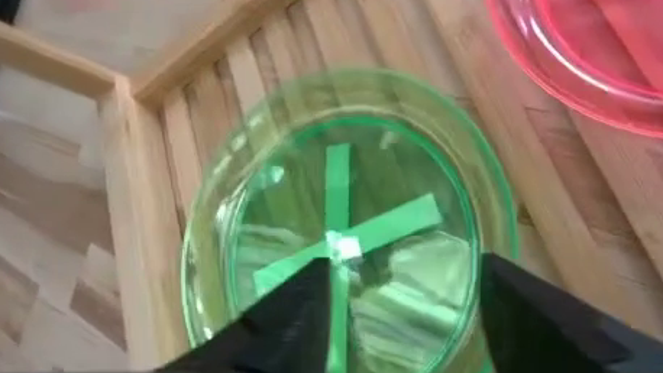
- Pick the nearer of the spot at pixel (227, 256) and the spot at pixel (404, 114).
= spot at pixel (404, 114)
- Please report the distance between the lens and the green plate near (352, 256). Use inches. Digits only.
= 8.1
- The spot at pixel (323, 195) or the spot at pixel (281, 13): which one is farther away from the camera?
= spot at pixel (281, 13)
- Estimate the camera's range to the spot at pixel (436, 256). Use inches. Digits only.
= 7.3
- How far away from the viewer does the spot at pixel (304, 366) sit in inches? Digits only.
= 3.0
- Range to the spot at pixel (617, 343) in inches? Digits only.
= 2.4
